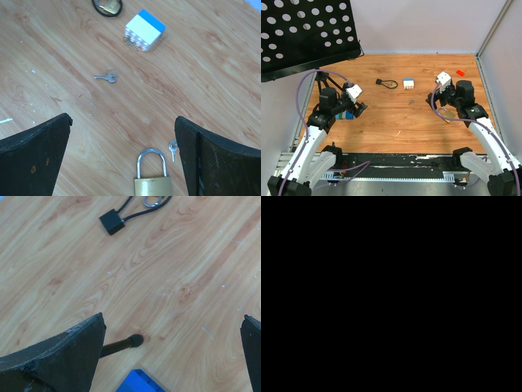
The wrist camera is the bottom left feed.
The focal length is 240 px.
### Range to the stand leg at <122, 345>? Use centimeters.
Estimated at 30.8 centimeters.

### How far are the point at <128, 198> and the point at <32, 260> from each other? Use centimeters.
I'd say 20.5 centimeters.

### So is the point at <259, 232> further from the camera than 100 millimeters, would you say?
Yes

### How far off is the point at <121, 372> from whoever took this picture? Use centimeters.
Roughly 34.8 centimeters.

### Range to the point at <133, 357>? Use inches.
It's about 13.7 inches away.

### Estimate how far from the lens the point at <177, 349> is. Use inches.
I'd say 12.9 inches.

